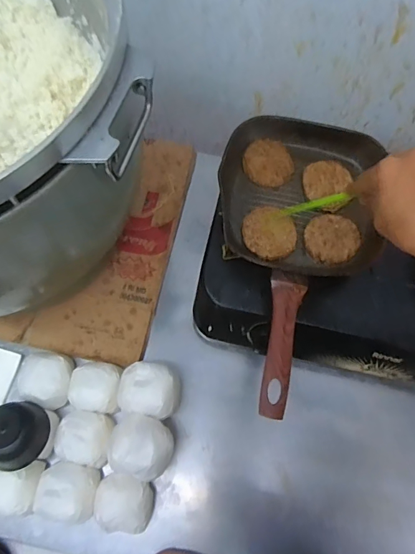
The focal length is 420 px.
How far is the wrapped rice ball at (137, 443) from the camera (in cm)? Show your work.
Edges: (140, 414), (141, 480)
Physical size ≈ 9.0 cm
Size in pixels = √((141 - 140)² + (480 - 414)²) = 66 px
Distance = focal length · physical size / size in pixels = 420 · 9.0 / 66 = 57.3 cm
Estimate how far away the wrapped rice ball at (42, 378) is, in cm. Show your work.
Edges: (45, 352), (45, 409)
Physical size ≈ 8.7 cm
Size in pixels = 409 - 352 = 57 px
Distance = focal length · physical size / size in pixels = 420 · 8.7 / 57 = 64.1 cm
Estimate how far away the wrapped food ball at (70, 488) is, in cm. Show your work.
Edges: (73, 463), (59, 521)
Physical size ≈ 8.3 cm
Size in pixels = √((73 - 59)² + (521 - 463)²) = 60 px
Distance = focal length · physical size / size in pixels = 420 · 8.3 / 60 = 58.1 cm
